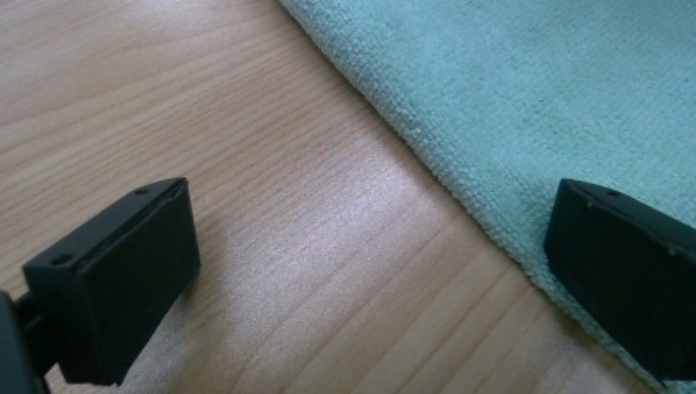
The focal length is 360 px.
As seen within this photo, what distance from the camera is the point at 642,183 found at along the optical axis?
3.79 inches

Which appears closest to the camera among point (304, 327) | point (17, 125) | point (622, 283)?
point (622, 283)

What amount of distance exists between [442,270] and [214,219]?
64 millimetres

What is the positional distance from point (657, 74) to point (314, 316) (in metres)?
0.129

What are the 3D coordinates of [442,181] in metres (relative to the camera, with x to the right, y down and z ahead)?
(0.026, -0.004, 0.099)

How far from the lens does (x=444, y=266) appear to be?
0.096 m

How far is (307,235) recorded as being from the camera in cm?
9.8

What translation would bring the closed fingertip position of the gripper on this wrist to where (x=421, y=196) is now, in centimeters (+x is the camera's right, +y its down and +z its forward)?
(1.1, -0.2, -0.8)

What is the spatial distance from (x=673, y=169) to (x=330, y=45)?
0.340 feet

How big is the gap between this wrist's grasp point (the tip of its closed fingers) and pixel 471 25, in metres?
0.066

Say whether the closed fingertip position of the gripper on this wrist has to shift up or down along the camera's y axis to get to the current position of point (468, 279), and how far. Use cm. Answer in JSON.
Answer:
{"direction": "down", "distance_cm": 2.0}

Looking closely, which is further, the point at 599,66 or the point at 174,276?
the point at 599,66

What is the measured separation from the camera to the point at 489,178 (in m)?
0.093

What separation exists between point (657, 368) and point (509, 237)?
37 millimetres

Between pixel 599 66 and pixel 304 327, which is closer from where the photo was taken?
pixel 304 327

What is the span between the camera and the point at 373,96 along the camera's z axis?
0.335 ft

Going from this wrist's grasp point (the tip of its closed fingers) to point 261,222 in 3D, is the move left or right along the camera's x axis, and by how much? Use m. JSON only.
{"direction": "left", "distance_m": 0.034}

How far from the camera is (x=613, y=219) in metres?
0.068

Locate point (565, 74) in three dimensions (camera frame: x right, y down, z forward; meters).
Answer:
(0.067, -0.038, 0.110)

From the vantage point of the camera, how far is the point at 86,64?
120 millimetres

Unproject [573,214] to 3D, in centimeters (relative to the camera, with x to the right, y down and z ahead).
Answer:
(4.9, 0.4, 7.7)

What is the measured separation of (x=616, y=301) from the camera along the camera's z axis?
68 millimetres

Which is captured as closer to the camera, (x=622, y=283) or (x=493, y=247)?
(x=622, y=283)

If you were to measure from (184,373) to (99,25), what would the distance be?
0.403 ft

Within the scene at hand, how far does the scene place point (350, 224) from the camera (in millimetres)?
100

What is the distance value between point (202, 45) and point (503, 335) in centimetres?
13.1

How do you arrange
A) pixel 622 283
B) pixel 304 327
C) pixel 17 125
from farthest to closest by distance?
pixel 17 125 > pixel 304 327 > pixel 622 283
